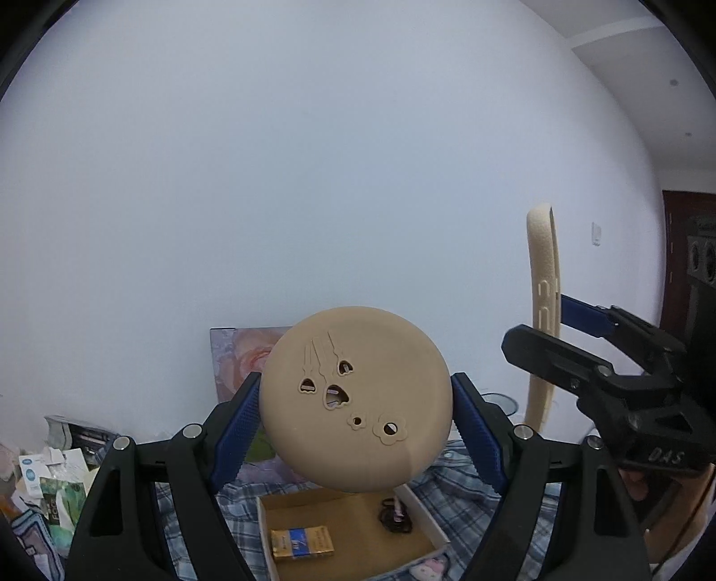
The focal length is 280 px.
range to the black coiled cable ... 32.2 cm
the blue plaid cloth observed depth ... 35.1 cm
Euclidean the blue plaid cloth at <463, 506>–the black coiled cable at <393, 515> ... 13.5 cm
